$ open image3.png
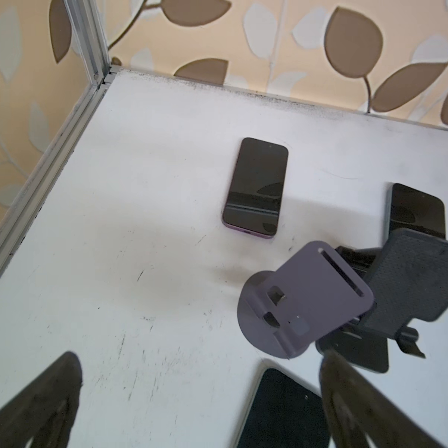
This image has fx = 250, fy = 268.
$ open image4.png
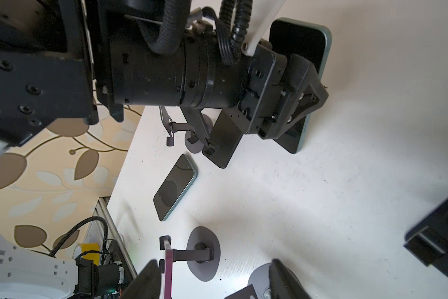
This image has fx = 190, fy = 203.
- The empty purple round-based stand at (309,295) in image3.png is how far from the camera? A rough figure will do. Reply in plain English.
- Depth: 20 centimetres.
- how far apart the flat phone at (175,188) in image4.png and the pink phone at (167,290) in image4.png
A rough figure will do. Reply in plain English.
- I'd say 25 centimetres.
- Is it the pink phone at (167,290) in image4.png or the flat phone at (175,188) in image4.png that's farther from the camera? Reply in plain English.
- The flat phone is further.
